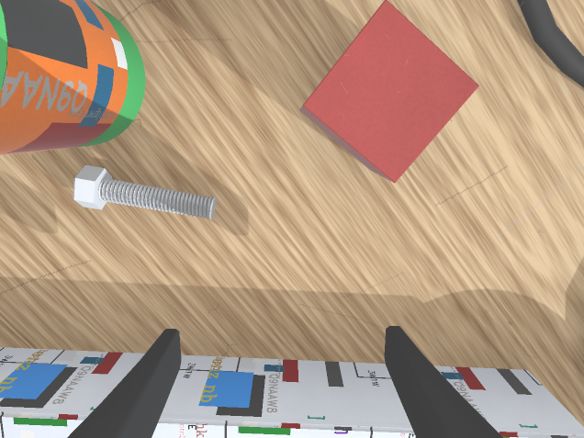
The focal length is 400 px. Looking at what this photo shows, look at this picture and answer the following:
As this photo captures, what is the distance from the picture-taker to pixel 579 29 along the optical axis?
5.07 inches

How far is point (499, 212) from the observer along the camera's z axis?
5.61 inches

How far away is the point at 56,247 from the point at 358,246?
11.0 cm

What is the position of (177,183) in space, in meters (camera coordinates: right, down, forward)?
(-0.040, -0.013, 0.139)

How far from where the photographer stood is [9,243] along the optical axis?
14.4 centimetres

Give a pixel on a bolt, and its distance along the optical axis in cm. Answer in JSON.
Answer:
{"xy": [105, 189], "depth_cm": 13.0}

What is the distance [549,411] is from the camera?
5.26 inches

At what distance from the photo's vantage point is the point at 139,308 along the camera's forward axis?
0.150 m

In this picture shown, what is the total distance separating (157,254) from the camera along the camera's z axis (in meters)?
0.145

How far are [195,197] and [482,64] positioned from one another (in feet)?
0.346

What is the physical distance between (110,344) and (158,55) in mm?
108

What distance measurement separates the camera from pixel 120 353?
153 mm

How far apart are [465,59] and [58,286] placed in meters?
0.165

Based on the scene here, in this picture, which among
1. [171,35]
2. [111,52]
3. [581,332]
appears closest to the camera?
[111,52]

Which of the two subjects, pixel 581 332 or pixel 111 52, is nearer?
pixel 111 52

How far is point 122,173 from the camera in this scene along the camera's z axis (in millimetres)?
138

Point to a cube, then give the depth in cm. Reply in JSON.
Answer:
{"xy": [388, 94], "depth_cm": 10.2}

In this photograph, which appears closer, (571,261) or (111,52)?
(111,52)

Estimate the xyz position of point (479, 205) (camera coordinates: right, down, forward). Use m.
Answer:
(0.067, -0.005, 0.142)
